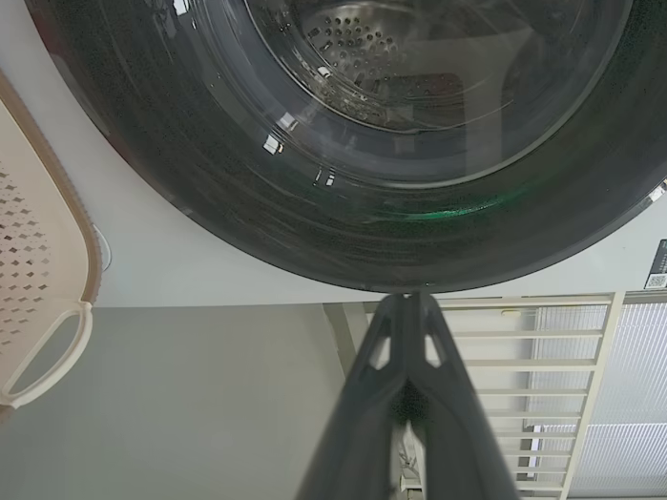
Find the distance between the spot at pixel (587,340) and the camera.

1.838 m

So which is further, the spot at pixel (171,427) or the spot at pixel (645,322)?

the spot at pixel (645,322)

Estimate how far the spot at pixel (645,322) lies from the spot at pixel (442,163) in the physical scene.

1.939 m

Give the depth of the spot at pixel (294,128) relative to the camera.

0.434 m

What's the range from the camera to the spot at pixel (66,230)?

0.507 m

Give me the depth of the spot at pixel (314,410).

1.610 m

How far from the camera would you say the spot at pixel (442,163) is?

0.412 m

